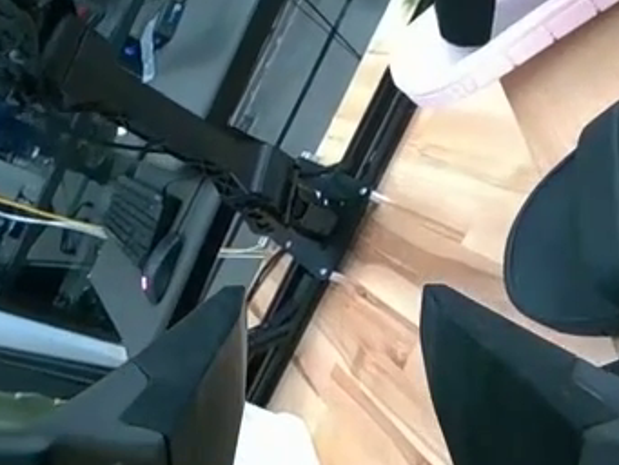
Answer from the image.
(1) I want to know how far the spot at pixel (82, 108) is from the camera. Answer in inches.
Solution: I'd say 20.2 inches.
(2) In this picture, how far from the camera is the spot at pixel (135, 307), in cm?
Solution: Around 109.0 centimeters.
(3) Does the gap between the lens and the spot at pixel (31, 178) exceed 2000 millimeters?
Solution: Yep
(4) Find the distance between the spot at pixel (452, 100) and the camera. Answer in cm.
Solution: The depth is 34.9 centimeters.
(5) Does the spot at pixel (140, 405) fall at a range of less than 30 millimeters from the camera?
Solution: Nope
